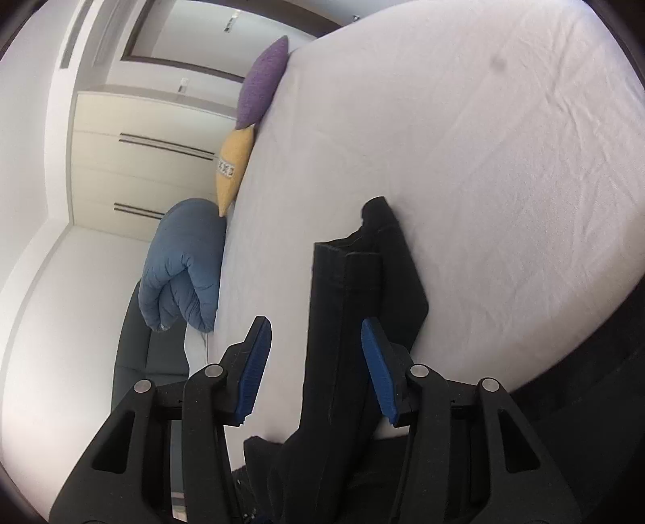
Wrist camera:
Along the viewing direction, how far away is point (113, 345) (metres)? 1.625
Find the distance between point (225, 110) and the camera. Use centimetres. 214.3
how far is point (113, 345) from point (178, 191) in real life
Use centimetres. 180.0
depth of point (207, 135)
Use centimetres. 214.4
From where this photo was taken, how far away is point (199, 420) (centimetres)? 5.3
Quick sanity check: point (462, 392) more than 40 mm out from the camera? Yes
